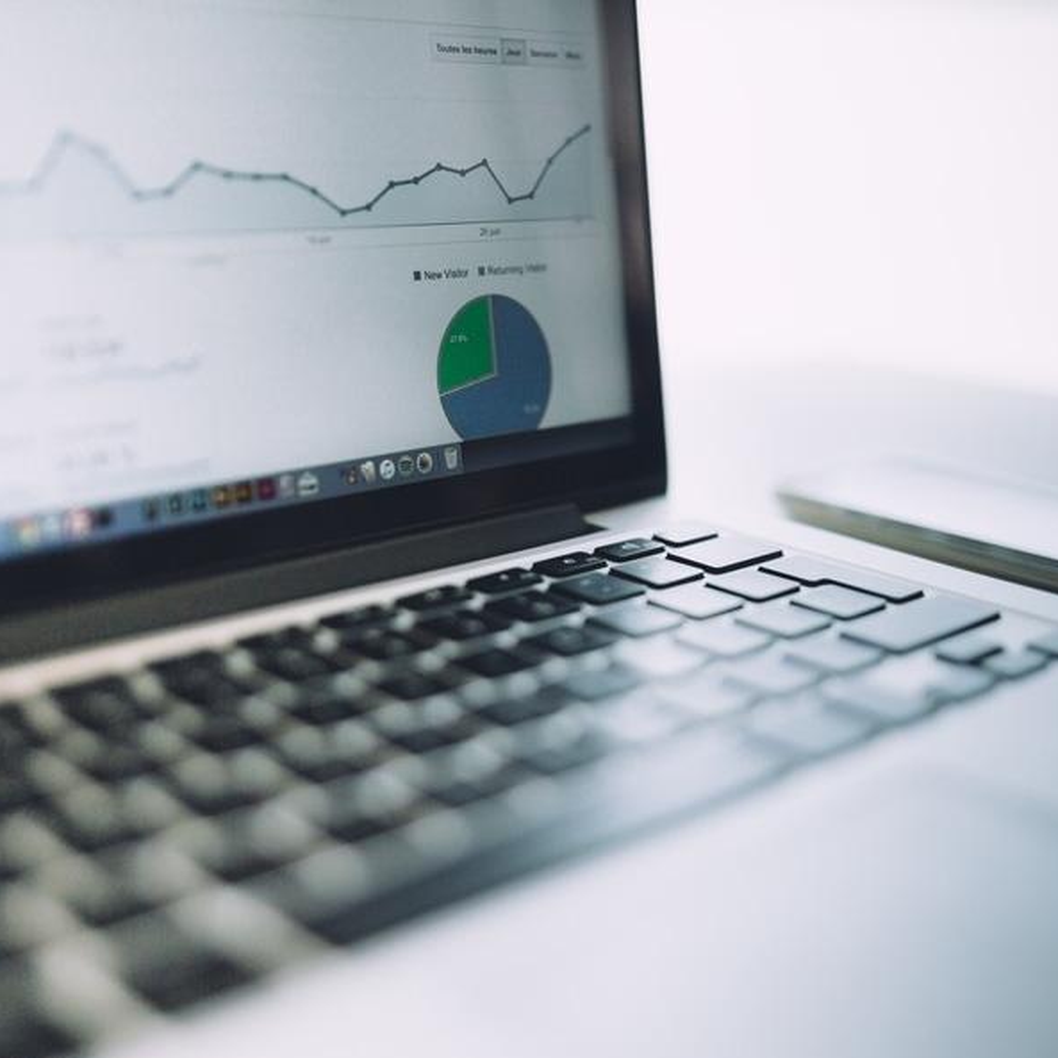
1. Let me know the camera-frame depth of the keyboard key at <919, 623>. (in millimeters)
336 millimeters or so.
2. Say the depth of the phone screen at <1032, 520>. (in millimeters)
Roughly 402 millimeters.
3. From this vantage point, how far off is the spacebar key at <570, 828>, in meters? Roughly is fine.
I'd say 0.27 meters.
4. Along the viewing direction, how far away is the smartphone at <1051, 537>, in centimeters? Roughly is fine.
39 centimeters, roughly.
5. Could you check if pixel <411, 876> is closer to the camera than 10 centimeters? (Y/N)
N.
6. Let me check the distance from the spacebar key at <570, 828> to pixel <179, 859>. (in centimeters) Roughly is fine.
6 centimeters
